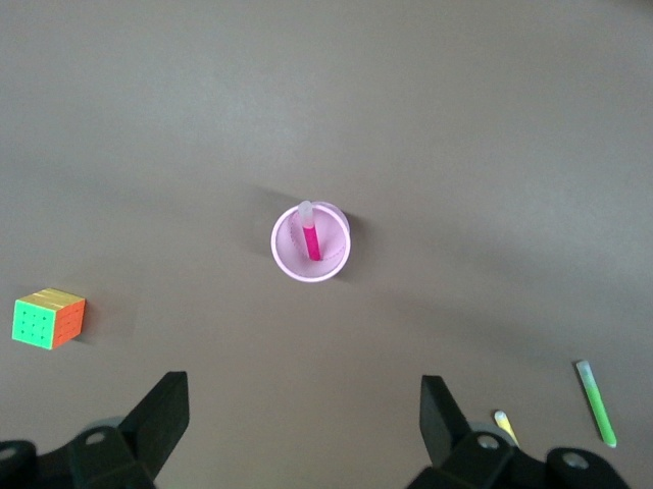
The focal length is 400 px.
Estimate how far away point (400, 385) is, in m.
0.57
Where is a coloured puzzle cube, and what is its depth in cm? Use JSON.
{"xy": [48, 319], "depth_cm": 53.8}
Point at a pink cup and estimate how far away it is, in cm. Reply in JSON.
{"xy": [311, 245], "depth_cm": 49.0}
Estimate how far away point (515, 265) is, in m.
0.53
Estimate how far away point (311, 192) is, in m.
0.53
